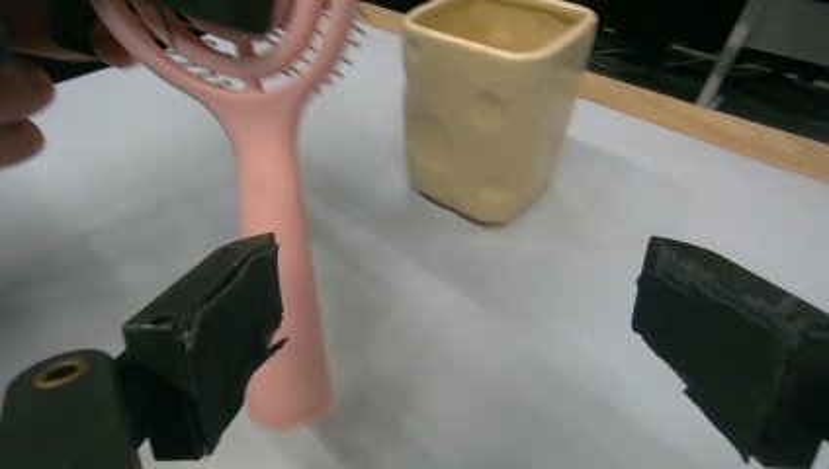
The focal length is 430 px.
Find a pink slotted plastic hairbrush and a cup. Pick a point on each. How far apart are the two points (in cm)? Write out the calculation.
Pink slotted plastic hairbrush: pixel (272, 67), depth ≈ 12.0 cm
Cup: pixel (495, 53), depth ≈ 18.8 cm
Offset in the image plane ≈ 8.3 cm
Depth offset = 18.8 - 12.0 = 6.8 cm
Straight-line distance = sqrt(offset in the image plane^2 + depth offset^2) = sqrt(8.3^2 + 6.8^2) = 10.7 cm
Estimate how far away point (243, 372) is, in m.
0.08
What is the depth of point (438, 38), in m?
0.20
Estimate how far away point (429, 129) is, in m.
0.24
